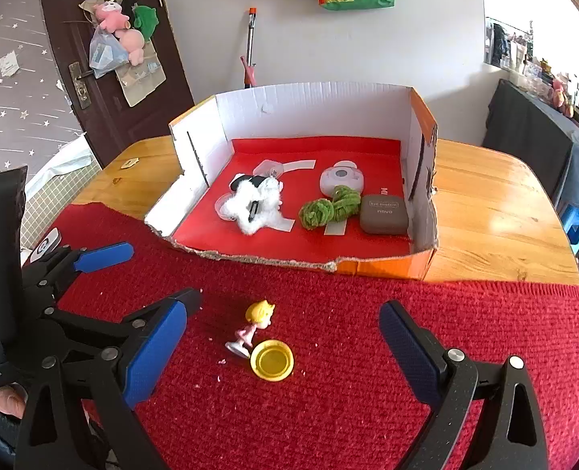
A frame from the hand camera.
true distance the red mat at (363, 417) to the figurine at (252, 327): 10.7 centimetres
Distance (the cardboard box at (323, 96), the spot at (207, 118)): 16.3 centimetres
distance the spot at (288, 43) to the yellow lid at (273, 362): 135.6 centimetres
